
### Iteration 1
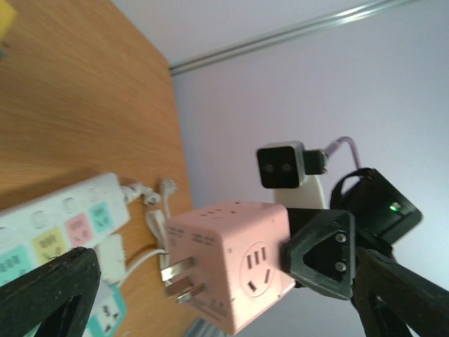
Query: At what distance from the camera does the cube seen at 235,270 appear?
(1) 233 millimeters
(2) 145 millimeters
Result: (2)
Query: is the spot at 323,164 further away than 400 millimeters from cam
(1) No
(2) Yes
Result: (1)
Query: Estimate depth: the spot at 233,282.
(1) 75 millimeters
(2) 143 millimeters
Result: (2)
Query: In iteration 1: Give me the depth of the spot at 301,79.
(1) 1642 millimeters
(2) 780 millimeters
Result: (2)

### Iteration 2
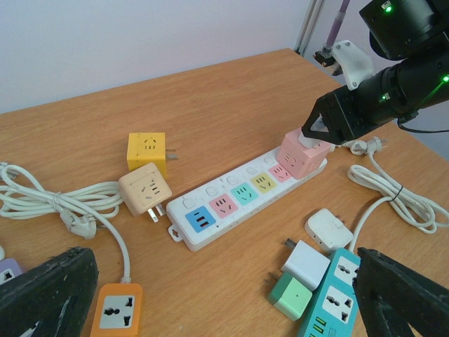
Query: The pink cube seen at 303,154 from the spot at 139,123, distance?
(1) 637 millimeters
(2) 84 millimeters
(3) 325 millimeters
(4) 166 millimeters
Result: (3)
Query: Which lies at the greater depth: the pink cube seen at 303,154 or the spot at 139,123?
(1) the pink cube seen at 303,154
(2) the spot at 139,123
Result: (2)
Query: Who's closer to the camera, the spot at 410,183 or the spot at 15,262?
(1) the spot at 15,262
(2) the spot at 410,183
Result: (1)

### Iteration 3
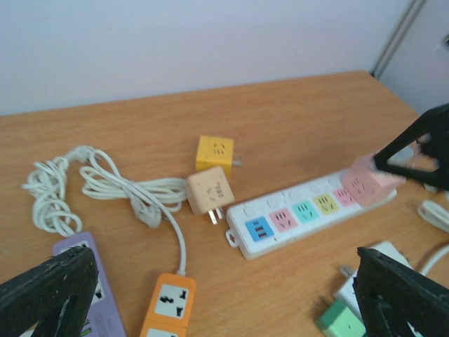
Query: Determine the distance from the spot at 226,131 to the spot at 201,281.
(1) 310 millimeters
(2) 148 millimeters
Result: (1)
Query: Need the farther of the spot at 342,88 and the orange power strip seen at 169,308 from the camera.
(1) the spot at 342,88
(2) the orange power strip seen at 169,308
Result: (1)

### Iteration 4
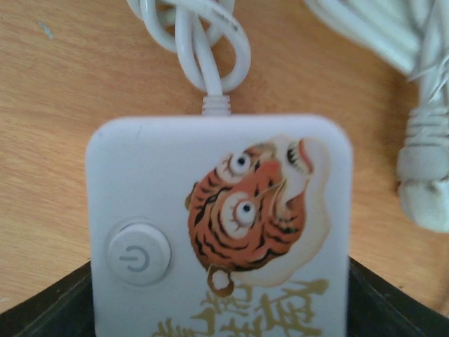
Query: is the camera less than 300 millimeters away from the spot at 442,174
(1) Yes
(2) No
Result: (1)
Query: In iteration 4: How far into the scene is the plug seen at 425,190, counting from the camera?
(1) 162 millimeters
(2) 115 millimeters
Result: (2)
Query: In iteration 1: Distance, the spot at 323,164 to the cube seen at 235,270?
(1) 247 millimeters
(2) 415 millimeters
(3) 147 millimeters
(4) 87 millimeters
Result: (3)
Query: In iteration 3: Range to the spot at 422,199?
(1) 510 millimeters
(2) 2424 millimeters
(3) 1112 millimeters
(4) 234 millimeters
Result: (1)
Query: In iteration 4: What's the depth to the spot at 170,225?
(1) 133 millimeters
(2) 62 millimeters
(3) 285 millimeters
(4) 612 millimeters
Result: (2)
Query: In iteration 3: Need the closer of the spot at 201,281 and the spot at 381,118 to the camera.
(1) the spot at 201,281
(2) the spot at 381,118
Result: (1)
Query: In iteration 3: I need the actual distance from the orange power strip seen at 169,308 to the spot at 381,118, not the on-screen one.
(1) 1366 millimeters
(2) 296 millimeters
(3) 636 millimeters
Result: (3)
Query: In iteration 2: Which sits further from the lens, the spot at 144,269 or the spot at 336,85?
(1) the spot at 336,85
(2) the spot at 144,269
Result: (1)
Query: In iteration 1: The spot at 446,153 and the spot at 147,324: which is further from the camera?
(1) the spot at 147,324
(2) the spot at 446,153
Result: (2)
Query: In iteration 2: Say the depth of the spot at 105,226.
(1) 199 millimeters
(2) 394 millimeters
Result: (2)
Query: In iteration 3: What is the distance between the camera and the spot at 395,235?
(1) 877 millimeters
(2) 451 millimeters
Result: (2)
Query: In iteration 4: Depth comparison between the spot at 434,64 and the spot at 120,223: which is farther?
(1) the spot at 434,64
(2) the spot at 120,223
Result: (1)
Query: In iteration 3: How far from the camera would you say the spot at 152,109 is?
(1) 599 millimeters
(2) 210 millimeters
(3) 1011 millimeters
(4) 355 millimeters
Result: (1)
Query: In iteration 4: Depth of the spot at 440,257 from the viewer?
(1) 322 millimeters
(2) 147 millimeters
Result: (2)
